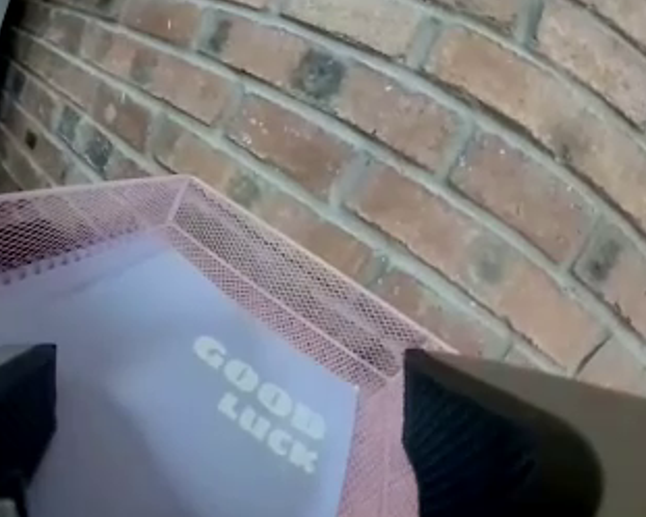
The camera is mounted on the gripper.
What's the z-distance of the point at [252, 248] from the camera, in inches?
Looks like 9.9 in.

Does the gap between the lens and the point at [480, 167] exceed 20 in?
nope

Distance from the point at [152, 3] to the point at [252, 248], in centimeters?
Around 28.4 cm.

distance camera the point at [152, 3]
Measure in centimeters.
About 22.8 cm from the camera.

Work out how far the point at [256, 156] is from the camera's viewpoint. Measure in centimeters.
Roughly 25.6 cm from the viewpoint.

